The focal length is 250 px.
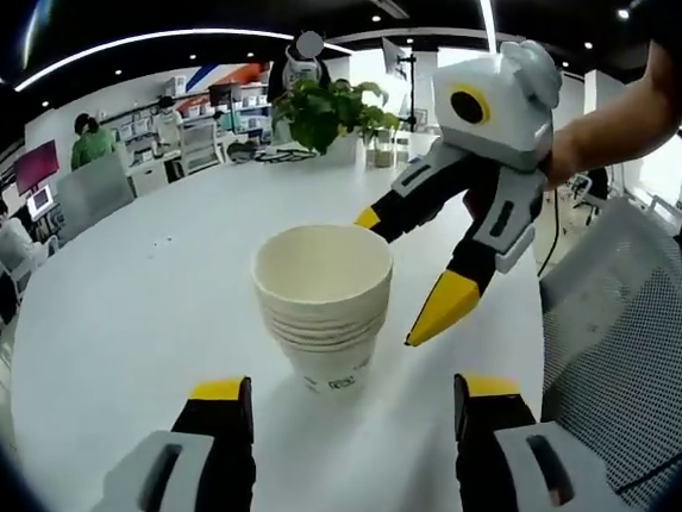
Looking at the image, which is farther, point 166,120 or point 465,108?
point 166,120

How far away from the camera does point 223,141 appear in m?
2.613

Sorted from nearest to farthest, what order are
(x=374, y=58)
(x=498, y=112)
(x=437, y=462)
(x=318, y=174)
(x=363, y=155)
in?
(x=498, y=112) → (x=437, y=462) → (x=318, y=174) → (x=363, y=155) → (x=374, y=58)

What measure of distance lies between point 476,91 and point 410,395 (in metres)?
0.212

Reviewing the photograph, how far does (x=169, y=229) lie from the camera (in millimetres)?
454

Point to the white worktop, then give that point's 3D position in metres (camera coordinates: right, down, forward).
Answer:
[143, 322], at (-0.249, 0.081, 0.235)

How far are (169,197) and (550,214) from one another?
11.771ft

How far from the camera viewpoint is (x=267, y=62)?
4673 millimetres

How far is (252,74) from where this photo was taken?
469.0 cm

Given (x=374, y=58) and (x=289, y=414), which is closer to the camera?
(x=289, y=414)

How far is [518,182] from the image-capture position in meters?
0.122

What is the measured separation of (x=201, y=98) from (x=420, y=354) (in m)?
5.884

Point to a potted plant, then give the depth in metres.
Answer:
(327, 112), 0.612 metres

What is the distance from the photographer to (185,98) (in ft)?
11.952

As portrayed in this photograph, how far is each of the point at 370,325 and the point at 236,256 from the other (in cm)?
28.4

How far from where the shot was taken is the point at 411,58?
159.9cm

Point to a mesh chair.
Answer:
(631, 332)

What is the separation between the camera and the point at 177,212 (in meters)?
0.532

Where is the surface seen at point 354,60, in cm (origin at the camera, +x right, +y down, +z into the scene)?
(25.9, -473.0, 472.4)

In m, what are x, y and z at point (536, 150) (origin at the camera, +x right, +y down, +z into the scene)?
(0.113, -0.063, 0.105)
